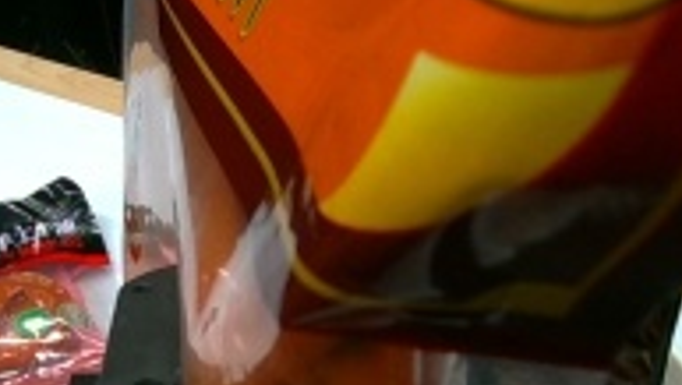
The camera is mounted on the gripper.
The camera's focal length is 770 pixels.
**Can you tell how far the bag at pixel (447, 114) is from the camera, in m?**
0.044m

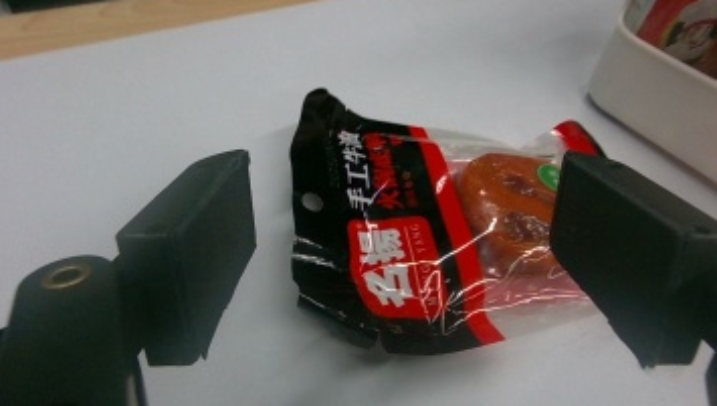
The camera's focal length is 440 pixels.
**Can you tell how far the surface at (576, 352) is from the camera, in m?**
0.160m

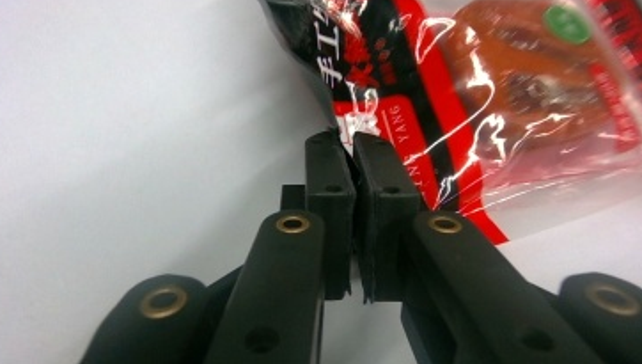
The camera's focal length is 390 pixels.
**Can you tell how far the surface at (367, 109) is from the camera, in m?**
0.102m

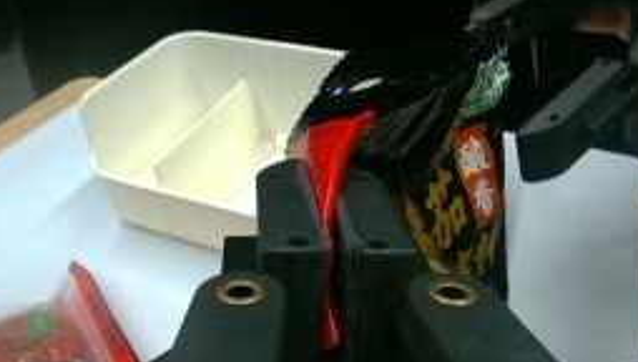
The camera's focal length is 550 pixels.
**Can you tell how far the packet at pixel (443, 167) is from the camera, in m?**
0.146m

